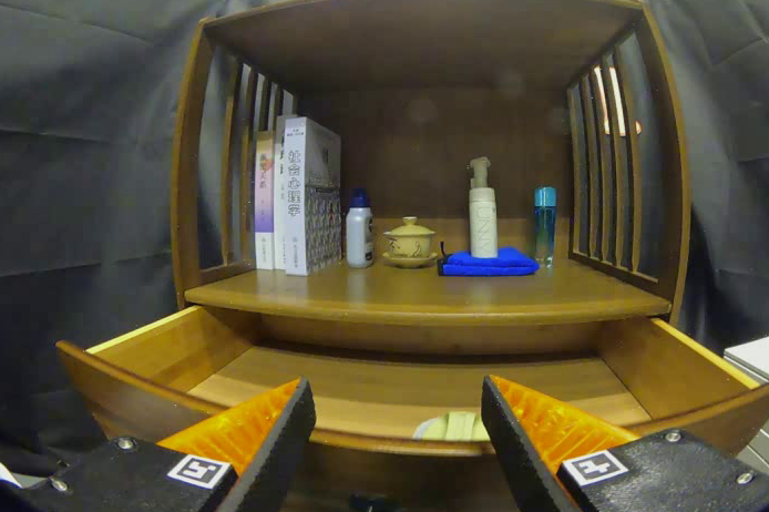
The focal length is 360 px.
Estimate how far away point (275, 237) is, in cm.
52.3
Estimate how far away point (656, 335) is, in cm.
26.8
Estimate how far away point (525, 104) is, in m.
0.625
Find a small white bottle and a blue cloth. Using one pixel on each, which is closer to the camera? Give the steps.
Small white bottle: at (357, 218), depth ≈ 54.7 cm
Blue cloth: at (510, 263), depth ≈ 48.4 cm
Comparison: 48.4 < 54.7
Answer: blue cloth
